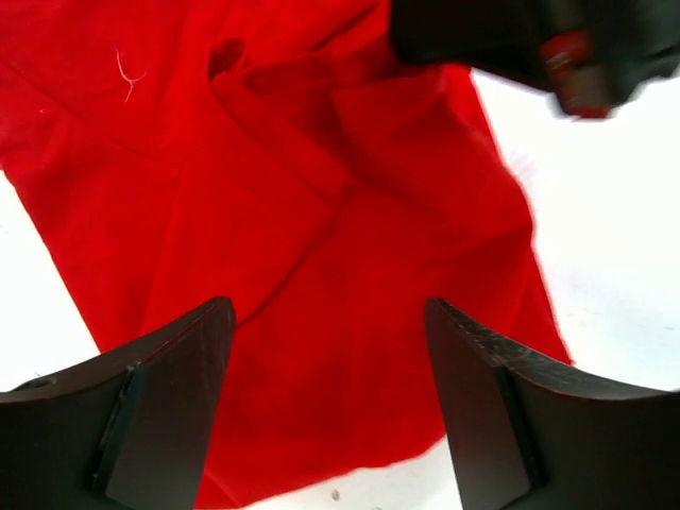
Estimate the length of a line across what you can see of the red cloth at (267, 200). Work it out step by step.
Actual span ≈ 23.2 cm
Opposite edges: (69, 290), (479, 105)
Span in the image = √((479 − 69)² + (290 − 105)²) = 450 px
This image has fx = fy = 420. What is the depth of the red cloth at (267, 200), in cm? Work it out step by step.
Depth = focal length × actual span / span in the image = 420 × 23.2 / 450 = 21.7 cm
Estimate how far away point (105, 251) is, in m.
0.21
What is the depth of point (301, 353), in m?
0.20
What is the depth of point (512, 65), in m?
0.11
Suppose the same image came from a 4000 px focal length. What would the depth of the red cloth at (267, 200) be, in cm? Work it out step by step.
Depth = focal length × actual span / span in the image = 4000 × 23.2 / 450 = 206.2 cm
